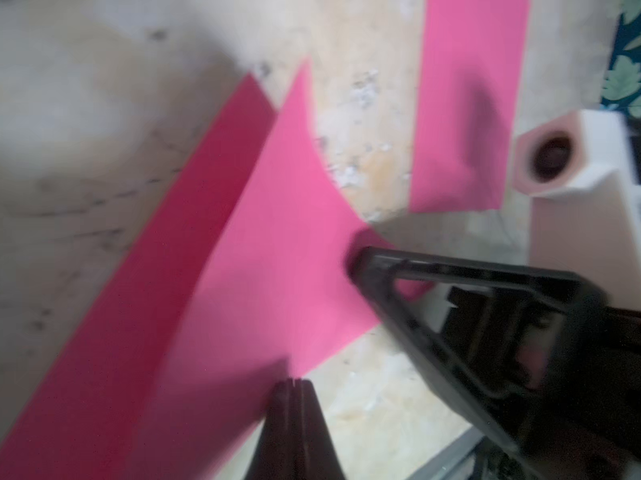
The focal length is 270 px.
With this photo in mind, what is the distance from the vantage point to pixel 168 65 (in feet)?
0.209

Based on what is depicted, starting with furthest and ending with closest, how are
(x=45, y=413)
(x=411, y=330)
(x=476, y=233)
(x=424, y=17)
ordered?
(x=476, y=233) > (x=424, y=17) > (x=411, y=330) > (x=45, y=413)

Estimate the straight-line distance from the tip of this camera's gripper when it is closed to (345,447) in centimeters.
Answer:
6.8

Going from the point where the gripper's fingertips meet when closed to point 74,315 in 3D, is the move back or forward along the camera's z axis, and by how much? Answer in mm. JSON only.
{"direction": "back", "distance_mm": 37}

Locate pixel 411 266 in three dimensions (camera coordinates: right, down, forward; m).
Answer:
(0.036, 0.010, 0.112)

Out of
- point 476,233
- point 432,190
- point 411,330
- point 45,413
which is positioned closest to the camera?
point 45,413

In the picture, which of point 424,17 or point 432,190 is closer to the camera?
point 424,17

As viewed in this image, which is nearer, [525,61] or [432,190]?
[432,190]

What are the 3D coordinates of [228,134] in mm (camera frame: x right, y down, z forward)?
(-27, -28, 75)

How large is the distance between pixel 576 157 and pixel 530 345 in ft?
0.253

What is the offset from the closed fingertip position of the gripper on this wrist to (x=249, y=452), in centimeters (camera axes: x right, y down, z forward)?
(-1.8, 2.2, 0.1)

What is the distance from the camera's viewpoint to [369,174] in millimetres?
121

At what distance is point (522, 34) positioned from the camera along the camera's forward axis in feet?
0.715

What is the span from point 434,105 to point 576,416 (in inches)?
5.36

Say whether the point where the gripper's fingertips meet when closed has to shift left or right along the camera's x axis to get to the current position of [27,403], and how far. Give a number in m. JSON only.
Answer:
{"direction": "left", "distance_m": 0.057}

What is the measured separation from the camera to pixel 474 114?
0.589ft

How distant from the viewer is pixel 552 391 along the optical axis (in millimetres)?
105

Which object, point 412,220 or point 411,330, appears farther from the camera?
point 412,220

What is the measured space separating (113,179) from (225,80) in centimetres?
3.9

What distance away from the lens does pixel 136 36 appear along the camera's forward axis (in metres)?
0.059

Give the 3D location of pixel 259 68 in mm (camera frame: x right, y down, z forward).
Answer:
(-19, -48, 80)

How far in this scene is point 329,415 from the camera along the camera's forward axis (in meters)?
0.126

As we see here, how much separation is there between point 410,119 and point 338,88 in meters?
0.050

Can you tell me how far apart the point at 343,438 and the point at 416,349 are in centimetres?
6.3

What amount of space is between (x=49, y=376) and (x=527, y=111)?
1.113 feet

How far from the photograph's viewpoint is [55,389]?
2.22 inches

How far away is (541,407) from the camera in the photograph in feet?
0.340
